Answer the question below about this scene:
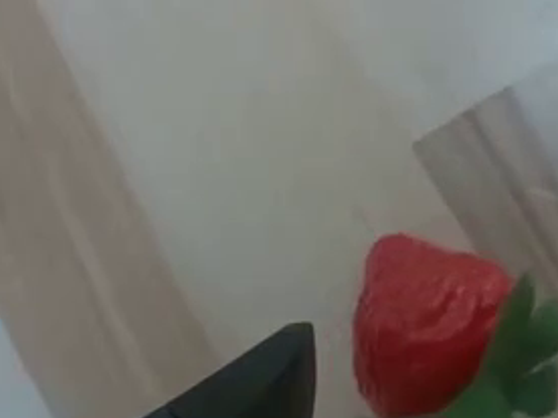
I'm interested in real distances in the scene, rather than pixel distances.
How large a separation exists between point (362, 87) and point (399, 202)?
0.024 meters

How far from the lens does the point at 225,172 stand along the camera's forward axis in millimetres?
137

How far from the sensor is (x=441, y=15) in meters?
0.128

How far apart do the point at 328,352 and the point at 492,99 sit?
59 mm

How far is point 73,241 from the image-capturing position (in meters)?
0.144

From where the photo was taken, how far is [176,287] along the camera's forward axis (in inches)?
5.40

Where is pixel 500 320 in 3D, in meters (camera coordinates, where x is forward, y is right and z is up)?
(0.098, 0.034, -0.017)

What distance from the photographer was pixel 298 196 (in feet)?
0.434

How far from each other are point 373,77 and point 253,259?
0.043 metres

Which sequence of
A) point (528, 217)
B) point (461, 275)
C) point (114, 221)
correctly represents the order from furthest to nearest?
point (114, 221), point (528, 217), point (461, 275)

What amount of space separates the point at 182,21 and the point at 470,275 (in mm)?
81

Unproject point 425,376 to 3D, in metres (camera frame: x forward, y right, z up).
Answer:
(0.097, 0.022, -0.026)

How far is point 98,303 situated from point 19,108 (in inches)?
1.75

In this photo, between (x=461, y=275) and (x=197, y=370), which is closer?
(x=461, y=275)

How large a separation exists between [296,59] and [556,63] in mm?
52

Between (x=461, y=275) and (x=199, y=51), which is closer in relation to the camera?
(x=461, y=275)

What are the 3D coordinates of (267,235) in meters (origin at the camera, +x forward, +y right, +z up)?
(0.133, -0.002, -0.005)

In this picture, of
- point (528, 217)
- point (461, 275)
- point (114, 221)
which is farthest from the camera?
point (114, 221)

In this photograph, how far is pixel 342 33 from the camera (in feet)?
0.436

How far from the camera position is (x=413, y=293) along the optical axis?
0.100 m

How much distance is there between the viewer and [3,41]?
0.151 metres

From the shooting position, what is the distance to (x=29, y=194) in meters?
0.147

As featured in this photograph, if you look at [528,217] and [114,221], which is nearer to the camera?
[528,217]
